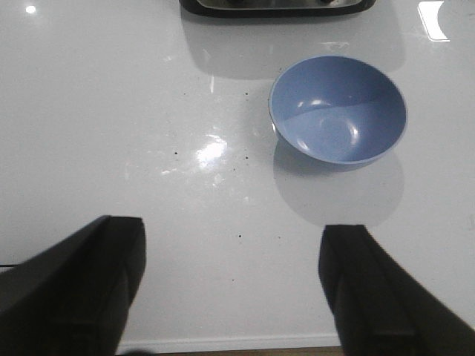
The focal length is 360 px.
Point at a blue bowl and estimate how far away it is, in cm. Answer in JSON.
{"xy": [338, 110], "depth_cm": 41.6}
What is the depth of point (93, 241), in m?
0.095
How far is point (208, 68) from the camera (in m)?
0.456
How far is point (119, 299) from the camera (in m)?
0.087
